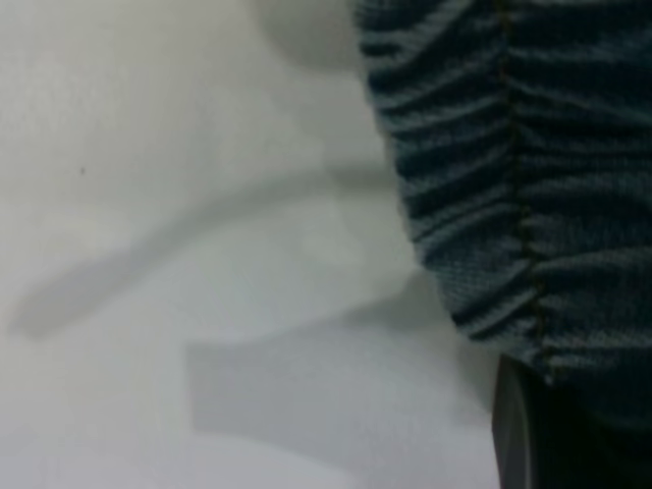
Prompt: How far is it from point (x=303, y=183) over to point (x=21, y=359)? I need it in metres. No need to be exact.
Response: Roughly 0.06 m.

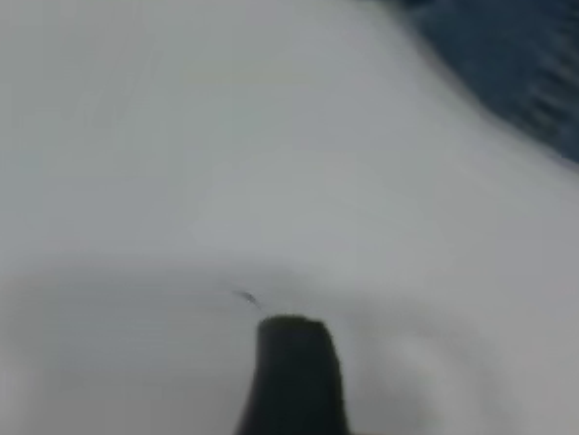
Prompt: How far is it from point (x=527, y=303) over to point (x=156, y=123)? I need it in metres. No need to be exact.
Response: Roughly 0.12 m.

